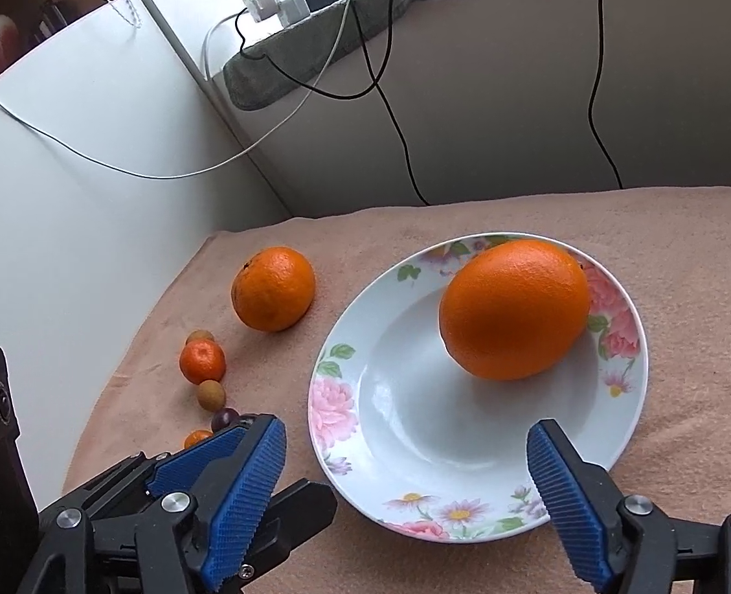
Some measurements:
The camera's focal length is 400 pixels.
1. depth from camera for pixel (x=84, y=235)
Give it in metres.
0.387
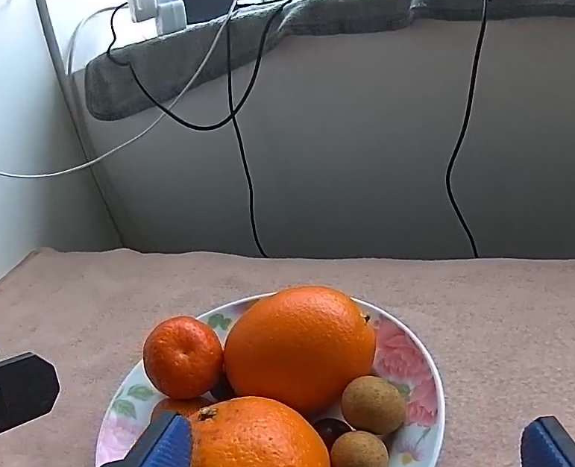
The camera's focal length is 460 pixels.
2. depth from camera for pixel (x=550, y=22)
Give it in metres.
0.323
